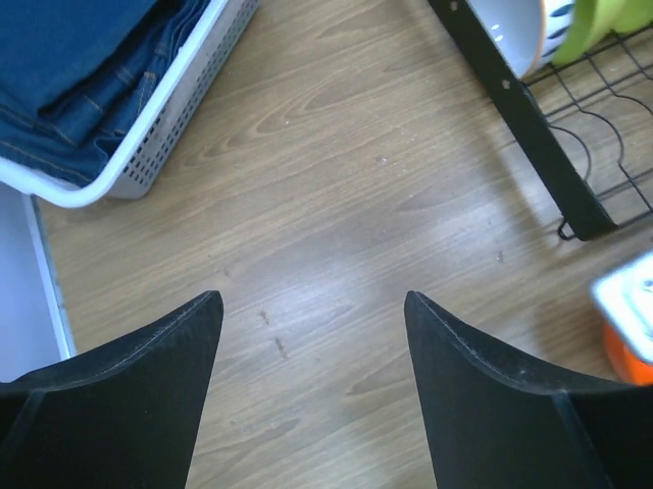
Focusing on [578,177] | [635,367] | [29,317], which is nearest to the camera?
[635,367]

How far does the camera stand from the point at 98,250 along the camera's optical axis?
42.0 centimetres

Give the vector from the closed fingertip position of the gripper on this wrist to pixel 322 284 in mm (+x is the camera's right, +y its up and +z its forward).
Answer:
(0, -16, 239)

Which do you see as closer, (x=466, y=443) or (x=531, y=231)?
(x=466, y=443)

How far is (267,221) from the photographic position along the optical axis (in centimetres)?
40.7

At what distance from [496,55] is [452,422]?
0.346 metres

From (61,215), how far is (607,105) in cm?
58.2

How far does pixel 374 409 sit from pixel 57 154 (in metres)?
0.366

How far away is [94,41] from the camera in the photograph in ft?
1.080

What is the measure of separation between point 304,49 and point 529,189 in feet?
0.930

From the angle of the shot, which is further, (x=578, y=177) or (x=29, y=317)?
(x=29, y=317)

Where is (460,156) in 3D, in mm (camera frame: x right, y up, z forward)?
(132, 94, 401)

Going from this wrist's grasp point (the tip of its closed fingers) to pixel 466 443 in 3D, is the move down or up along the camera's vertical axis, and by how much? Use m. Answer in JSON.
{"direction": "down", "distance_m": 0.023}

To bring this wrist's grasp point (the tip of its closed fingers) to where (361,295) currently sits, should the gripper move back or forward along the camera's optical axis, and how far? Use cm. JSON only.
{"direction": "forward", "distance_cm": 23.3}

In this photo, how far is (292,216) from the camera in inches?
15.96

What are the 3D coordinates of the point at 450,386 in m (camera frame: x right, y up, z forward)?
(0.029, -0.033, 0.097)

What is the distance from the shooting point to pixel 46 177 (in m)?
0.337

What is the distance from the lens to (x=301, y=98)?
0.432 m

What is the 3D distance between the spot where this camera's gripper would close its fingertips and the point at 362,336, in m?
0.237

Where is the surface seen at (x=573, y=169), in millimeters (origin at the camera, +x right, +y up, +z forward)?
(193, 63, 311)

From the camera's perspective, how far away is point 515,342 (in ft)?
1.181

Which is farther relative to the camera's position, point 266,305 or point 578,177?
point 266,305

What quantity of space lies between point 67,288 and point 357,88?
373mm

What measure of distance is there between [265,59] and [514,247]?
0.333 metres

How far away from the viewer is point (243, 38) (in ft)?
1.495

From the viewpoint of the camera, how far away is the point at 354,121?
42.0cm

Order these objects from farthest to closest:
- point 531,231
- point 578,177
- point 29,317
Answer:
1. point 29,317
2. point 531,231
3. point 578,177
